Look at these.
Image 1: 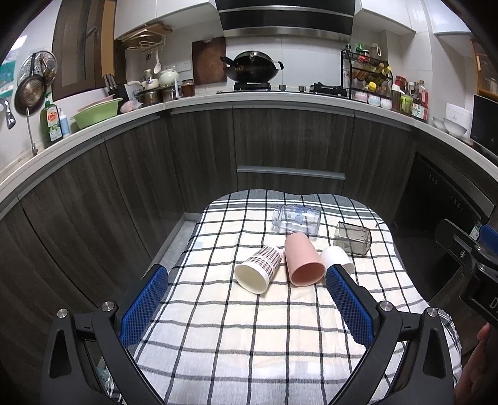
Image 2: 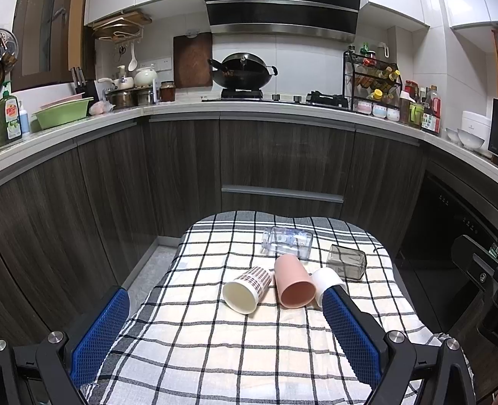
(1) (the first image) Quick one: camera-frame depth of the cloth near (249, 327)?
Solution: Approximately 29.7 cm.
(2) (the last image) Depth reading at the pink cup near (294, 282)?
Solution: Close to 40.5 cm.
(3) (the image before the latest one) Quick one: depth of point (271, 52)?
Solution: I'd estimate 101.1 cm.
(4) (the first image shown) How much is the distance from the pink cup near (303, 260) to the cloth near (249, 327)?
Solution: Just about 16.0 cm.
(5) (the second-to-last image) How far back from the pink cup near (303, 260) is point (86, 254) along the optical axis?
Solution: Something like 14.8 cm.
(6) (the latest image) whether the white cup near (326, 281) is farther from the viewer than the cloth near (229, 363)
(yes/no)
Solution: Yes
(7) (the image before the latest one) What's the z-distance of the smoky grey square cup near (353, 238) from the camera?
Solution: About 42.7 cm.
